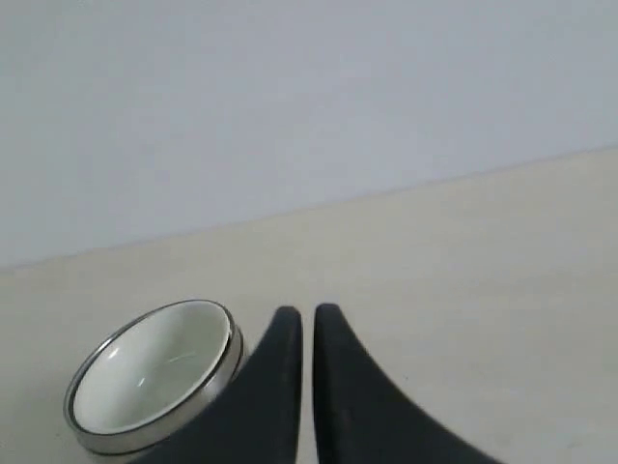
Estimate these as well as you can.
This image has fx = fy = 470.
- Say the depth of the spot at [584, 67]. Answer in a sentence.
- The distance from the camera to the spot at [584, 67] comes out to 22 inches.
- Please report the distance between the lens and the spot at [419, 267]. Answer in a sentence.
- From the lens, the spot at [419, 267] is about 20 inches away.
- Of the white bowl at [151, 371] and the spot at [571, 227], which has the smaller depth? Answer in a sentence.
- Between the white bowl at [151, 371] and the spot at [571, 227], the one closer to the camera is the white bowl at [151, 371].
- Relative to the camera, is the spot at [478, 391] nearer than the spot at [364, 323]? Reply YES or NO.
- YES
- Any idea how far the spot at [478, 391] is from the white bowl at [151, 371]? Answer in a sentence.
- distance from the spot at [478, 391] to the white bowl at [151, 371] is roughly 11 inches
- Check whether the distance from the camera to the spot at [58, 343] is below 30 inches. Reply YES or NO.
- YES
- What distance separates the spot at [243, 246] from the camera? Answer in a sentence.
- The distance between the lens and the spot at [243, 246] is 27 inches.
